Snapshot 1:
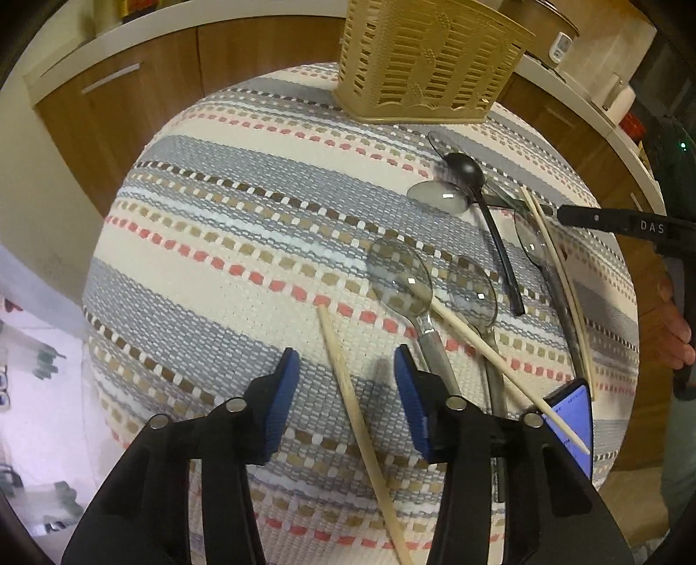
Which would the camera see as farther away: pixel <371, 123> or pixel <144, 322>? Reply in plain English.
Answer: Pixel <371, 123>, by depth.
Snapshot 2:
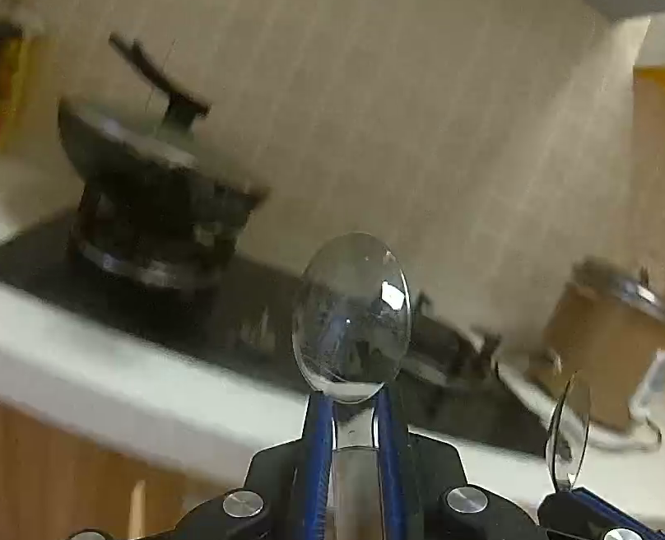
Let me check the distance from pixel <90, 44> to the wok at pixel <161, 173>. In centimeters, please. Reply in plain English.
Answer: About 53.0 cm apart.
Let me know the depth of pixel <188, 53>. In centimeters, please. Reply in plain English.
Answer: Depth: 83.0 cm.
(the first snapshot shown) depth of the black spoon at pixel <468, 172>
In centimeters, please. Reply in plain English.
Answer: Estimated at 17.4 cm.
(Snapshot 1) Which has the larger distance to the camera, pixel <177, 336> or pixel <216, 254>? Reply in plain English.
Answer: Looks like pixel <216, 254>.
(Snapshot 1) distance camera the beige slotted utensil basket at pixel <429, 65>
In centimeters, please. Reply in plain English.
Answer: 15.7 cm.
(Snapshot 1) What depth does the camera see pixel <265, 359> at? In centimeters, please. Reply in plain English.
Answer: I'd say 12.5 cm.
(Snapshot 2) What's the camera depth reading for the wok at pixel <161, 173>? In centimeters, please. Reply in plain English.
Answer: It's about 48.2 cm away.
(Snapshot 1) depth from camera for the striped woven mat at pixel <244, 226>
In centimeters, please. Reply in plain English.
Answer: The striped woven mat at pixel <244, 226> sits about 15.1 cm away.
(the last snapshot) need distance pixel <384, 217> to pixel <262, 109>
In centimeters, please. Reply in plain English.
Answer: Approximately 30.4 cm.
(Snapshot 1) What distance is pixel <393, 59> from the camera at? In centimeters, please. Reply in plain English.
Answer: The camera is 14.8 cm from pixel <393, 59>.
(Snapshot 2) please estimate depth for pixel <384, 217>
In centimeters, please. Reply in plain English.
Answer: 95.6 cm.
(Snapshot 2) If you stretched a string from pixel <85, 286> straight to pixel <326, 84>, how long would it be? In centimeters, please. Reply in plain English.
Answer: Around 57.9 cm.
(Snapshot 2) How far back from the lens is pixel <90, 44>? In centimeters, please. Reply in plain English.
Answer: Pixel <90, 44> sits about 79.8 cm away.
